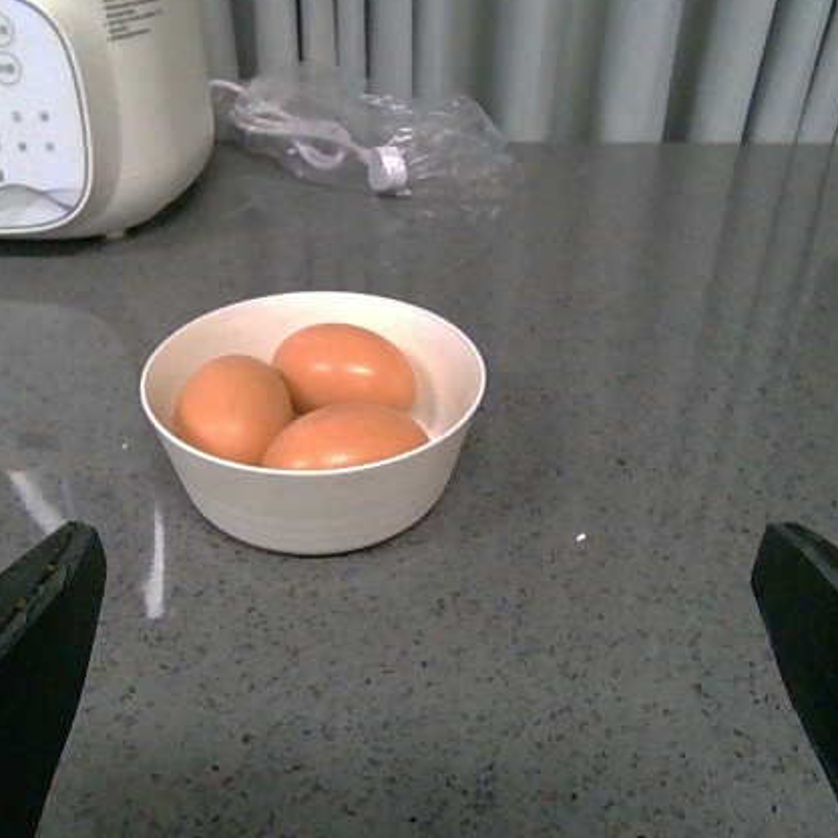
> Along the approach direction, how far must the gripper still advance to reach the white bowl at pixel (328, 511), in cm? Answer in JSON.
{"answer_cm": 10.9}
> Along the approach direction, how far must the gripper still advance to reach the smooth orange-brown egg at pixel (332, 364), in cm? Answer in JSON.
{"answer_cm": 17.8}
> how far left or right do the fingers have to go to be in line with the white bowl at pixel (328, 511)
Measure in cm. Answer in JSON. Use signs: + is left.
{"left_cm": 1.5}
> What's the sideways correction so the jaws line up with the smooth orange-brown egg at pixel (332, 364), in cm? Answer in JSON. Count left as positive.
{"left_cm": 1.5}
